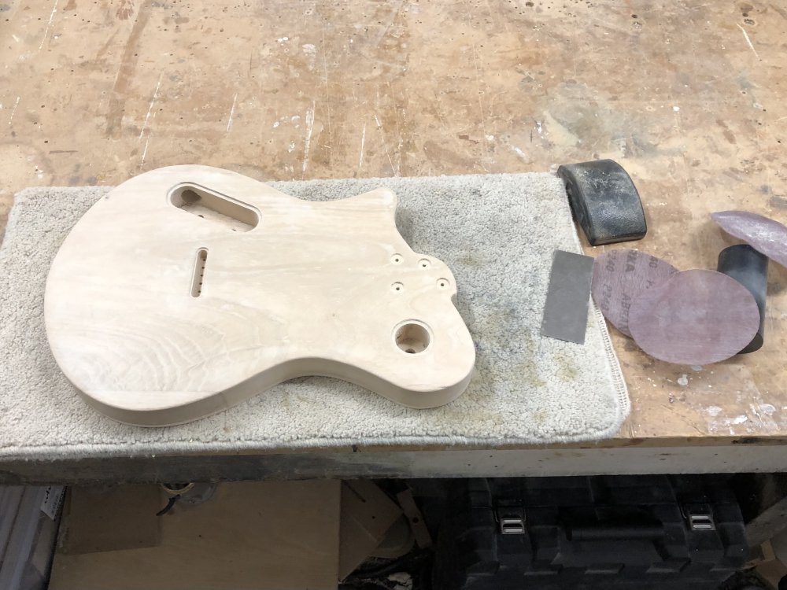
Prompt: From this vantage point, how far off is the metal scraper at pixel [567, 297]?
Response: ~749 millimeters

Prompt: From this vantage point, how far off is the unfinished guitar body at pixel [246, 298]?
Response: ~693 millimeters

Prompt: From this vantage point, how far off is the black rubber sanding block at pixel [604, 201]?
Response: ~792 millimeters

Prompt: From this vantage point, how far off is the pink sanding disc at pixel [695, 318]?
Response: ~729 millimeters

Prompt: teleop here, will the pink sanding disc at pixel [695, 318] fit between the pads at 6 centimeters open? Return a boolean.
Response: false

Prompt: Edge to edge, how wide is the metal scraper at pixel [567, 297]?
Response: ~43 millimeters

